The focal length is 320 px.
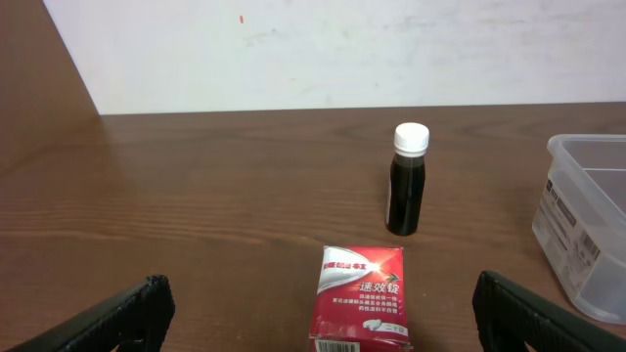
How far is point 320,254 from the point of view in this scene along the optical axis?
31.7cm

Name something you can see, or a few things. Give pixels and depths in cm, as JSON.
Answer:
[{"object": "white printed sticker", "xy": [566, 227], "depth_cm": 25.1}]

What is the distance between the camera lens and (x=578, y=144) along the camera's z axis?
0.903 ft

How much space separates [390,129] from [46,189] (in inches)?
20.33

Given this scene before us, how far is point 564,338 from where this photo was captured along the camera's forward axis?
0.200ft

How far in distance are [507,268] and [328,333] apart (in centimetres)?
19.6

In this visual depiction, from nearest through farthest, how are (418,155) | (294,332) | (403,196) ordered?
(294,332), (418,155), (403,196)

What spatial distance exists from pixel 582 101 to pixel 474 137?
0.789 feet

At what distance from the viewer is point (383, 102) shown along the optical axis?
57.8 centimetres

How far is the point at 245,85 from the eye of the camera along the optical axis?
584 mm

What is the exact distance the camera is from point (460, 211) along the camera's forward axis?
1.161 ft

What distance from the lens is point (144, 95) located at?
0.616 m

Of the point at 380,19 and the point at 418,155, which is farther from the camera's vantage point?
the point at 380,19

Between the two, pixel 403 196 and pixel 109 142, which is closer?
pixel 403 196

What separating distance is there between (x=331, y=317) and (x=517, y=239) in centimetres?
22.8

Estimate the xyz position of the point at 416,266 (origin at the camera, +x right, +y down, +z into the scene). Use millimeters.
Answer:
(95, 84, 298)

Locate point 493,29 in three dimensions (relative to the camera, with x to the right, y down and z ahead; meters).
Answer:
(0.281, -0.231, 0.495)

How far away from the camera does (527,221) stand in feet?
1.097
